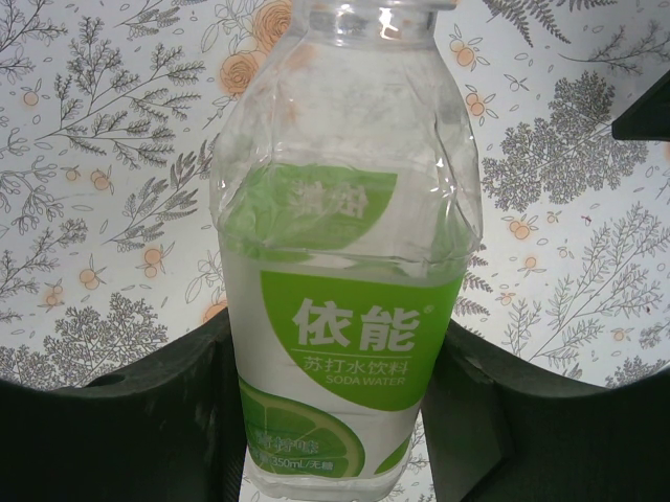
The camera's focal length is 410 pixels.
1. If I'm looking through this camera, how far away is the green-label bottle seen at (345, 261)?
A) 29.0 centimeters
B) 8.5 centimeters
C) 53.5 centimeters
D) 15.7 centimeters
B) 8.5 centimeters
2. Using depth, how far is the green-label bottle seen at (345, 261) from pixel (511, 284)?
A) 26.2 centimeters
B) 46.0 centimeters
A) 26.2 centimeters
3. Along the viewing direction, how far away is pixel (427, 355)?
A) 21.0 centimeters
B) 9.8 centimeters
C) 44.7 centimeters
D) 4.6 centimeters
B) 9.8 centimeters
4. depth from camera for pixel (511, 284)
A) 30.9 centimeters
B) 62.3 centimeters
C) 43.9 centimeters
A) 30.9 centimeters
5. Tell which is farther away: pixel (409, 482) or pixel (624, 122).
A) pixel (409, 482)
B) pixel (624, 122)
A) pixel (409, 482)
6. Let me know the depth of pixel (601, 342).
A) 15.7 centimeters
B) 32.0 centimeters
B) 32.0 centimeters
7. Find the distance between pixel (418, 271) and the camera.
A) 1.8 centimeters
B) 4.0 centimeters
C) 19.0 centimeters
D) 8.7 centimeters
D) 8.7 centimeters
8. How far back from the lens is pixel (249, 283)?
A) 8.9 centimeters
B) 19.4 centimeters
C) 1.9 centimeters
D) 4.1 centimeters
A) 8.9 centimeters
